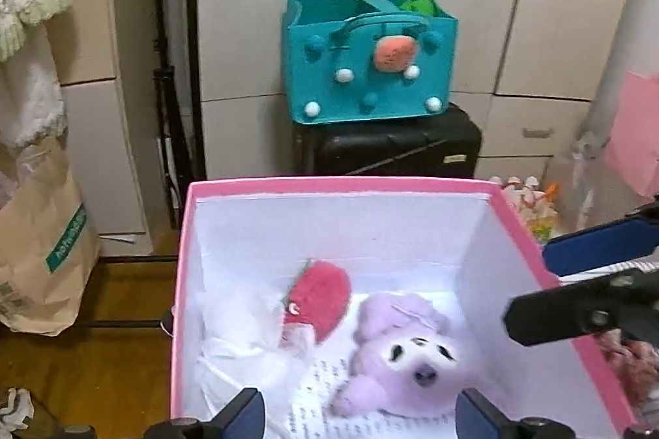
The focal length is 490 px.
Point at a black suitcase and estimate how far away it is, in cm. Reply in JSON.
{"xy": [387, 145], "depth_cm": 85.8}
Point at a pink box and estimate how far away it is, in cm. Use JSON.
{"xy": [341, 185], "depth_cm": 30.3}
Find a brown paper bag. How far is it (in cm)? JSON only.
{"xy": [23, 253], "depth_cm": 76.8}
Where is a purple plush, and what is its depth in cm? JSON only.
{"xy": [403, 350], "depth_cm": 30.2}
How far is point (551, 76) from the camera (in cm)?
109.8
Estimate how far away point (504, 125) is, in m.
1.180
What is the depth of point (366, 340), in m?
0.329
